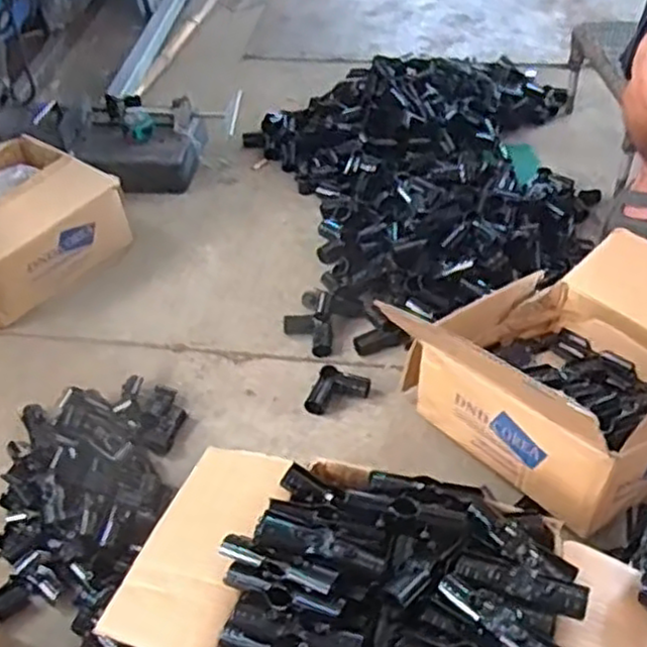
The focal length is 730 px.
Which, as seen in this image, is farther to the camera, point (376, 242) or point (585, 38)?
point (585, 38)

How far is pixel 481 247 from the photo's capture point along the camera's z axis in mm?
1237

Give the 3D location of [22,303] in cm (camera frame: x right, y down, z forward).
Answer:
(-52.8, -3.3, 130.7)

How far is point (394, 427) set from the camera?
1102mm

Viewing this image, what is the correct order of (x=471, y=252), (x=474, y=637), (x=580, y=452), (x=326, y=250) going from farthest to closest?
(x=326, y=250), (x=471, y=252), (x=580, y=452), (x=474, y=637)

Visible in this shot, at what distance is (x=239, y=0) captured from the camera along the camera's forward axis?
2.47m

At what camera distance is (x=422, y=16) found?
2.33m

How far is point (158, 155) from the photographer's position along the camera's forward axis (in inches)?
62.03

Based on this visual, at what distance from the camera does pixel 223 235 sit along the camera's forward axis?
1.47 m

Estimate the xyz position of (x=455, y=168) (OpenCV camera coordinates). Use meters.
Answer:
(0.264, -0.305, 1.484)

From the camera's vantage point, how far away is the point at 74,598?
89.1 cm

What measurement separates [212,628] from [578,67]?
158.2 cm

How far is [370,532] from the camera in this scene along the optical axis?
0.78m

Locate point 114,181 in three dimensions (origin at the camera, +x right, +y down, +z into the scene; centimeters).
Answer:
(-37.4, -25.2, 135.2)

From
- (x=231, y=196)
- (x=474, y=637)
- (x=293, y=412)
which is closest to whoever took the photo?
(x=474, y=637)

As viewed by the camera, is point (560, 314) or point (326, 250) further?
point (326, 250)

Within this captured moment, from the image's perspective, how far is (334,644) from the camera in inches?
26.76

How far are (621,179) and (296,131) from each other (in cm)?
70.8

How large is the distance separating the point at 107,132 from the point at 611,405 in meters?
1.23

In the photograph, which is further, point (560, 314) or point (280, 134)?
point (280, 134)

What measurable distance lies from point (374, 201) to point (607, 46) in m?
0.67

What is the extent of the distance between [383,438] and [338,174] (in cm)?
69.5

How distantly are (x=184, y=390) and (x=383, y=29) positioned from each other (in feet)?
4.97
